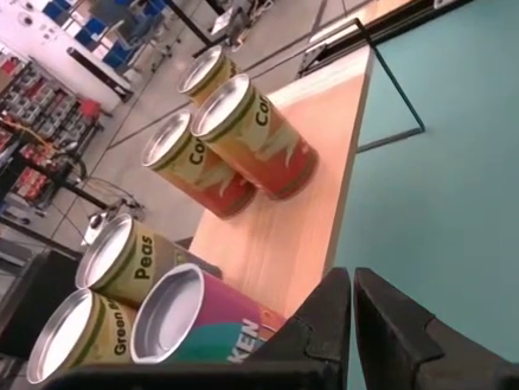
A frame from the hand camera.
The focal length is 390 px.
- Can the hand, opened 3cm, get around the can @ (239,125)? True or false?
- False.
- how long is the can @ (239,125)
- 11.3cm.
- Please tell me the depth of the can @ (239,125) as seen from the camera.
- 30.5cm.
